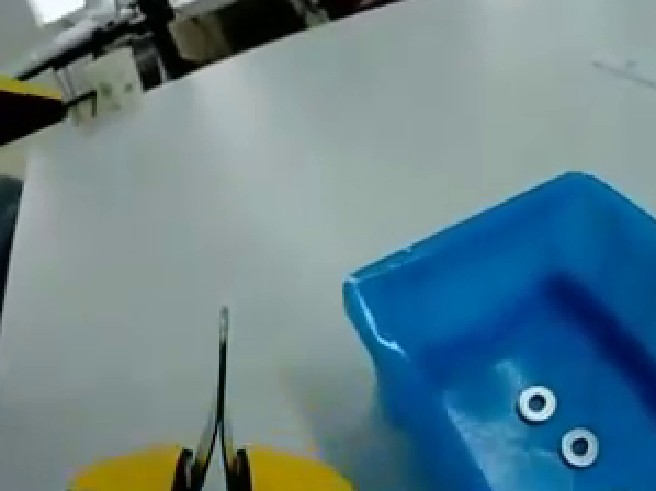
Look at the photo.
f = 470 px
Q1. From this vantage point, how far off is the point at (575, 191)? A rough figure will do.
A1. 7 in.

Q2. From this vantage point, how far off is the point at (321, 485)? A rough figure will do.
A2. 3 in.

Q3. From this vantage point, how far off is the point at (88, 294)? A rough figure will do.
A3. 10 in.

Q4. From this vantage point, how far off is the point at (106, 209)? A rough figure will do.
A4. 14 in.

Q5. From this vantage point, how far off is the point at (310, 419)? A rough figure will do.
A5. 7 in.

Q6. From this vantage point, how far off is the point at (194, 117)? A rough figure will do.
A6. 19 in.

